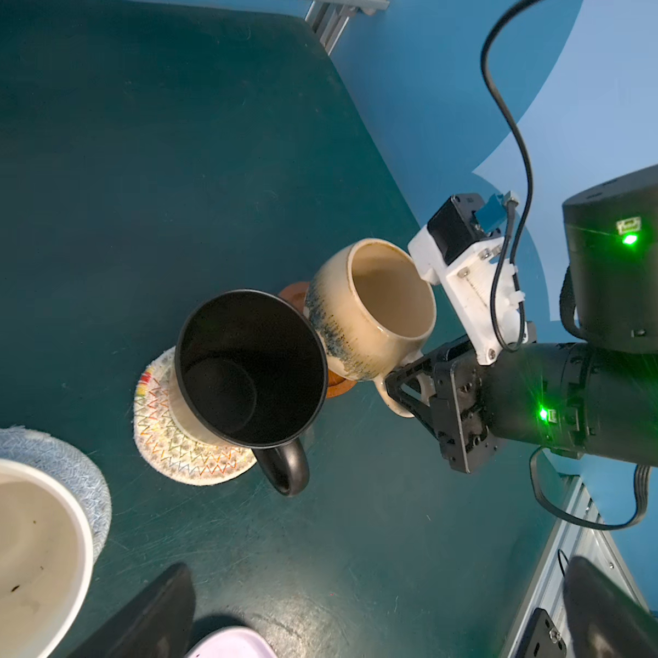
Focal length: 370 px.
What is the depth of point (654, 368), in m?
0.157
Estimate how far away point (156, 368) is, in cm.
27.2
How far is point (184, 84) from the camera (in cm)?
34.1
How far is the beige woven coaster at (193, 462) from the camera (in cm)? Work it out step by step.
Real size ~ 9.1 cm
Opposite edges: (140, 378), (218, 482)
Apparent size = sqrt((218 - 140)**2 + (482 - 378)**2) = 130 px
Distance from the camera = focal length * real size / apparent size = 370 * 9.1 / 130 = 25.9 cm
